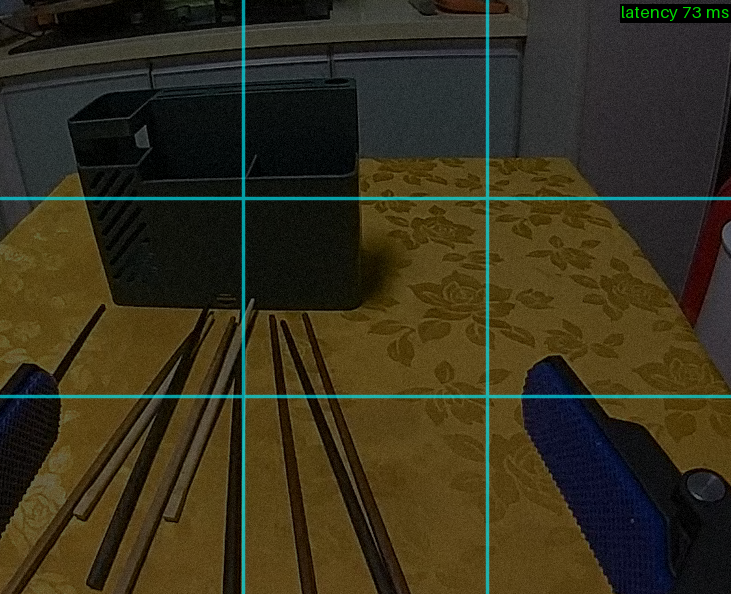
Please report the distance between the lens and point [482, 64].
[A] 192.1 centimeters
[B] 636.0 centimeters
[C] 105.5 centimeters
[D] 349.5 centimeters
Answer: C
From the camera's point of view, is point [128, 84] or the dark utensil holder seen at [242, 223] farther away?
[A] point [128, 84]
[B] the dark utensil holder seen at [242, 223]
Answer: A
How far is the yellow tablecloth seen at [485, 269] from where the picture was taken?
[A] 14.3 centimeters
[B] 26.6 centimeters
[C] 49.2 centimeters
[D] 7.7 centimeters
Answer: C
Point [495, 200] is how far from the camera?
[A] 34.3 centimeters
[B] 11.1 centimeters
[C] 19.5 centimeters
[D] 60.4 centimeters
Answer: D
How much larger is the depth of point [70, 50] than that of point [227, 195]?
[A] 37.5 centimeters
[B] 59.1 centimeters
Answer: B
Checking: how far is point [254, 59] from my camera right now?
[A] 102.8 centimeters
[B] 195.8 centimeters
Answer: A
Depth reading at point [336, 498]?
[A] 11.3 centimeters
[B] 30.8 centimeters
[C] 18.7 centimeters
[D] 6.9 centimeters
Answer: B
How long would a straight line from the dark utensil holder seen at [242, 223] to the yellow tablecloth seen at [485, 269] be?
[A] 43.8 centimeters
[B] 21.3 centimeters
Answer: B
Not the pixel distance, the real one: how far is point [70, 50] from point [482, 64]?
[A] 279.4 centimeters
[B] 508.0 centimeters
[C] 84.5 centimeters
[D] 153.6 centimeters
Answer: C
